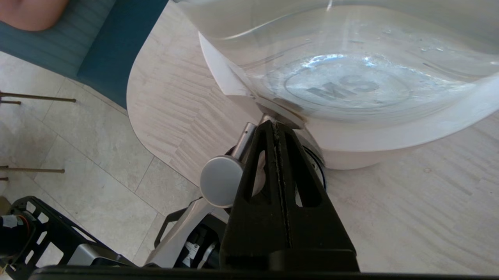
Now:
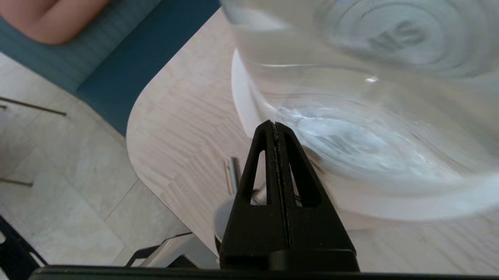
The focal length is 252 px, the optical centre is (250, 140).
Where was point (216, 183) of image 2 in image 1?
[219, 143]
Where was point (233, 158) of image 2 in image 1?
[232, 118]
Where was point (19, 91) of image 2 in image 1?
[27, 84]
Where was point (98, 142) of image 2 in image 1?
[111, 122]
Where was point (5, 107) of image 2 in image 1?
[20, 102]
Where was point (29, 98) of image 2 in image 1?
[38, 90]
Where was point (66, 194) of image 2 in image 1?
[95, 174]
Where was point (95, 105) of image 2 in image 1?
[98, 87]
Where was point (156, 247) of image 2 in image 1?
[185, 210]
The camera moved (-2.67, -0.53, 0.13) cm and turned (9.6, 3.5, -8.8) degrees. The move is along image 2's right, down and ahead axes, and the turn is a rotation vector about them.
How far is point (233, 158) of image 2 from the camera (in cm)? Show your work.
Match in image 1: (232, 118)
Lens distortion: small
With the camera's turn undone = (232, 118) rotated by (-9.6, -3.5, 8.8) degrees = (217, 156)
Disparity in x = 217 - 233 = -16 px
Pixels from centre = 217 - 250 = -33 px
Depth = (focal length · move right - pixels from centre · move ahead) / disparity = (252 · (-2.67) - (-33) · 0.13) / (-16) = (-672.84 - (-4.29)) / (-16) = -668.55 / (-16) = 41.8 cm
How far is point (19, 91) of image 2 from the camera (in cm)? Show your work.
Match in image 1: (27, 84)
Lens distortion: small
With the camera's turn undone = (27, 84) rotated by (-9.6, -3.5, 8.8) degrees = (15, 90)
Disparity in x = 15 - 19 = -4 px, too small to triangulate
Estimated depth ≈ 174.9 cm
